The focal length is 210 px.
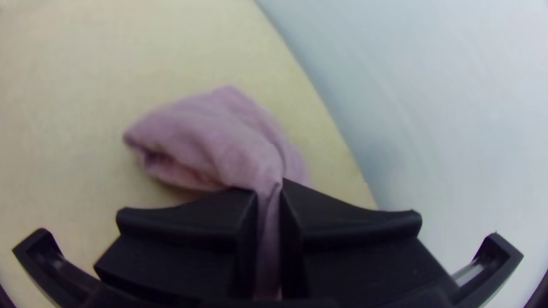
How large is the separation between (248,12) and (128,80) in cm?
30.9

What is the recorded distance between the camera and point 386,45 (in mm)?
261

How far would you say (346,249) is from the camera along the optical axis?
4.2 cm

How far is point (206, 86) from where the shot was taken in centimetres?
21.7

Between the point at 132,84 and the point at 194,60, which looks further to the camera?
the point at 194,60

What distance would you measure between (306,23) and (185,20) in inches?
9.11

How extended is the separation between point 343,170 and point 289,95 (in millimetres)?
133

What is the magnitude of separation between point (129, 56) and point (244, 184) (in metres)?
0.209

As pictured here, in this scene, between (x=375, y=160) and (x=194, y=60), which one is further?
(x=375, y=160)

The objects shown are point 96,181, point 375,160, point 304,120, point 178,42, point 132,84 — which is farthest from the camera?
point 375,160

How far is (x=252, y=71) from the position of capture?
0.274 m

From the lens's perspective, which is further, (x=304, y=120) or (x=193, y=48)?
(x=304, y=120)

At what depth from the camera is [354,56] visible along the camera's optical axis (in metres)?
0.305

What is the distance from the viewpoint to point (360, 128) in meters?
0.329

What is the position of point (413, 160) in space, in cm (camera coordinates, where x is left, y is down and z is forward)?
(-22.0, 1.6, 27.7)

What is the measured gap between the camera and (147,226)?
38mm

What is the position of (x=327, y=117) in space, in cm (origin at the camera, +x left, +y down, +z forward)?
(-8.8, -5.9, 32.6)

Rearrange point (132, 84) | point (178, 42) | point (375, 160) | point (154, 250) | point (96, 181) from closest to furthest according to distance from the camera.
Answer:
point (154, 250) → point (96, 181) → point (132, 84) → point (178, 42) → point (375, 160)

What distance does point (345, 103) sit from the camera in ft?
1.110

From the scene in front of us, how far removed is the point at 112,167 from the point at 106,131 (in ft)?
0.109

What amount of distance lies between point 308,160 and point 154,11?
31.2 centimetres

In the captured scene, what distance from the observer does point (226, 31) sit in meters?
0.286

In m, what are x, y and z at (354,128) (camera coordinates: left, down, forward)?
(-0.138, -0.041, 0.337)
